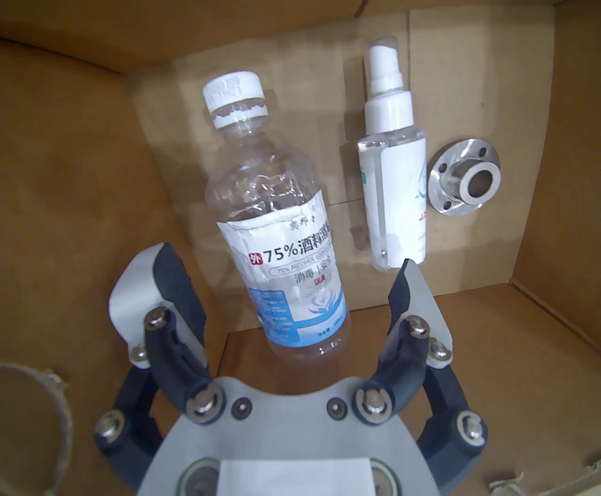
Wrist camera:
The white spray bottle seen at (394, 179) has a depth from the camera of 12.9 cm.
Pixel (166, 193) lies at a distance from the white spray bottle seen at (394, 179) of about 15.7 cm.
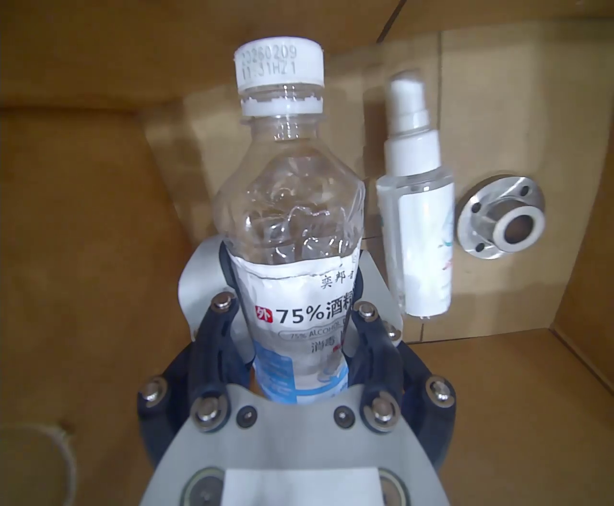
Pixel (256, 284) has a depth from the camera of 8.8 cm.
Pixel (191, 143) lies at a distance from pixel (256, 284) of about 11.1 cm.
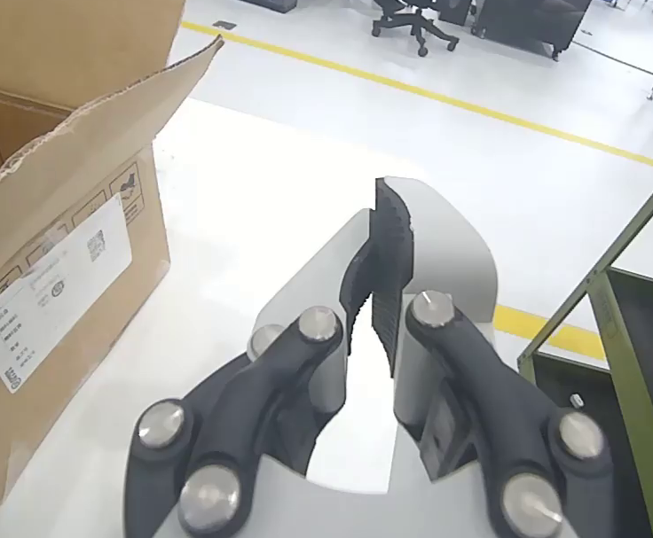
The box seen at (50, 257) has a depth from the camera of 29.0 cm.
The box seen at (50, 257) lies at a distance from pixel (274, 359) of about 26.6 cm.
